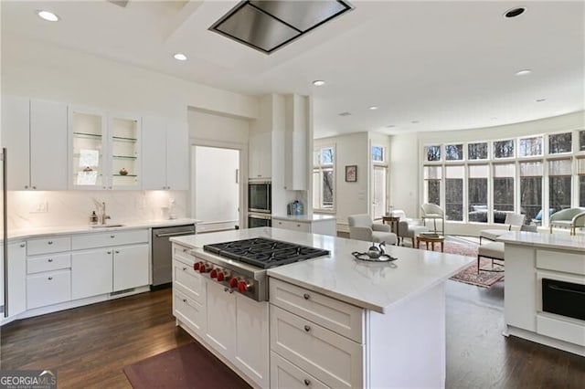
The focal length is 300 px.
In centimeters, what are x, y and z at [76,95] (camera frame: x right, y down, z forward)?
(-256, -117, 353)

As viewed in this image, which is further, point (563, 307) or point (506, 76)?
point (506, 76)

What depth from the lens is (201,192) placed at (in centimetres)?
764

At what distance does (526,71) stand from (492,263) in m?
3.04

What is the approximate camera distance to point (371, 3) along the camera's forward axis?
2057 millimetres

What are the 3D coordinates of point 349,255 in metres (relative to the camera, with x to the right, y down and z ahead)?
(0.41, 0.43, 2.11)

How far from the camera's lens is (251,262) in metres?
1.86

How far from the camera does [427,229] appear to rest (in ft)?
22.7

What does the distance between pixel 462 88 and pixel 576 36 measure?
5.48ft

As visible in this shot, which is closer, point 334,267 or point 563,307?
point 334,267

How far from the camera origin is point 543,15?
2.76 metres

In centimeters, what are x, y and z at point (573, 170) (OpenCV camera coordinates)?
(620, -53, 657)

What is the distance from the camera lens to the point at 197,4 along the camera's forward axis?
6.75ft

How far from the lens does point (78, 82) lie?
3.54 metres

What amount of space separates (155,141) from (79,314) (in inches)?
88.3

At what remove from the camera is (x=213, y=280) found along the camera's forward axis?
2.22 metres

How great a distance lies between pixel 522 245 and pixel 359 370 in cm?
218

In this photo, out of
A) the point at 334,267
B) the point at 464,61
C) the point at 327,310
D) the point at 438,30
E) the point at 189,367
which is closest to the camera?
the point at 327,310

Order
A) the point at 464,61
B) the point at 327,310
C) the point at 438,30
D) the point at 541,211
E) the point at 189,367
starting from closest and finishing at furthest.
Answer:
the point at 327,310 < the point at 189,367 < the point at 438,30 < the point at 464,61 < the point at 541,211

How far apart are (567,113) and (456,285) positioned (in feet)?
17.6

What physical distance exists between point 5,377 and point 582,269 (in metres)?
4.38

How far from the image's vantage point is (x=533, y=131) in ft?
23.5

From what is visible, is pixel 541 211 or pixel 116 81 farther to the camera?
pixel 541 211
